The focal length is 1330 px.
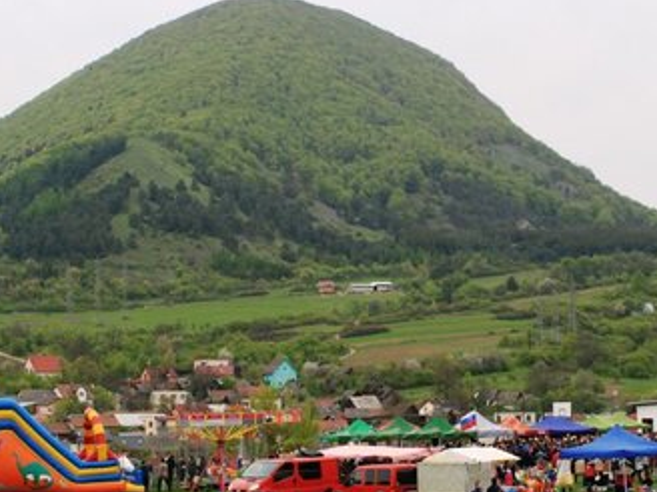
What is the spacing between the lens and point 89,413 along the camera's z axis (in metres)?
50.3

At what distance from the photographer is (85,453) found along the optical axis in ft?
162

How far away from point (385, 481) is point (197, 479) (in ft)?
46.4

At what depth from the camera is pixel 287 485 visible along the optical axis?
38091 mm

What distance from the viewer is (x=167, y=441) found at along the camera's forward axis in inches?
2785

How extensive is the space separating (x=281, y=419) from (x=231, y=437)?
12199 millimetres

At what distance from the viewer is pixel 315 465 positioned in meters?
38.9

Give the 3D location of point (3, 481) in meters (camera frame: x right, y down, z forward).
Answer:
(-11.12, 8.04, 44.96)

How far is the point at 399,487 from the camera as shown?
3579 cm

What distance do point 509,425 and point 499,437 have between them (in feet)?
13.8

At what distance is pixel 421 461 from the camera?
3580 cm

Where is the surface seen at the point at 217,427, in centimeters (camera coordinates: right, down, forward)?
(-481, 785, 5707)

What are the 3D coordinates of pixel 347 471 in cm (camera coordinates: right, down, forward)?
(57, 672, 3929)

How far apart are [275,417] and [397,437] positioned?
32.3ft

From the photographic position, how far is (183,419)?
66.2 meters

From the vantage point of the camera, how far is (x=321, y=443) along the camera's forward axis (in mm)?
68362

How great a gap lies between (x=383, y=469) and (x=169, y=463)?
1482cm

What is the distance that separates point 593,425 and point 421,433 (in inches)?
305
